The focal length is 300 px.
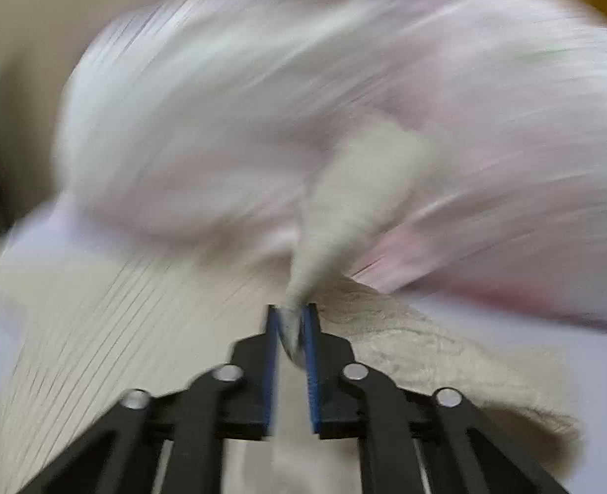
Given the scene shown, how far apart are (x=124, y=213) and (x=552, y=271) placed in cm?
51.9

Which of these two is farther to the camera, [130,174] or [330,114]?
[130,174]

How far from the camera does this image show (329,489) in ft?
0.526

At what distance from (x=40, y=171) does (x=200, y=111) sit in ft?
2.766

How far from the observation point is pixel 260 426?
0.216 feet

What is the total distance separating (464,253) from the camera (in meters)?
0.274

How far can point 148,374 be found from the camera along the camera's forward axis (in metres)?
0.224

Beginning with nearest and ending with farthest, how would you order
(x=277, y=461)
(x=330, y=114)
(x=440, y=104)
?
(x=277, y=461) < (x=440, y=104) < (x=330, y=114)

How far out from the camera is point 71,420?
182mm

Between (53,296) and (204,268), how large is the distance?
0.735 feet

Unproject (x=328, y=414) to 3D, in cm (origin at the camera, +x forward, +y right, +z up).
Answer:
(6.9, 0.7, -4.2)

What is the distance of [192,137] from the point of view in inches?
11.54

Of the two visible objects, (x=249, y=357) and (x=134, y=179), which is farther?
(x=134, y=179)

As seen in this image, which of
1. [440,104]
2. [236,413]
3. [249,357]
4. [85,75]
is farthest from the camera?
[85,75]

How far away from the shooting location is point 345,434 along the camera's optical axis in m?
0.068

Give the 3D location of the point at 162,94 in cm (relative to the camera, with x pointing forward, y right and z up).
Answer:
(28.1, -15.6, 16.9)

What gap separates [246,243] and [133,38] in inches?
12.57

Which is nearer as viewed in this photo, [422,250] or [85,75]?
[422,250]

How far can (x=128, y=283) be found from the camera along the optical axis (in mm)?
310

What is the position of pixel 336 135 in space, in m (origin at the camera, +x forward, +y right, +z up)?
(0.281, 0.033, 0.108)

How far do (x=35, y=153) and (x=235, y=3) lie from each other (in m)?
0.872

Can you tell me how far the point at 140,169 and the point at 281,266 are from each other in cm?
20.6

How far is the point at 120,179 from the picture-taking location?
332 millimetres
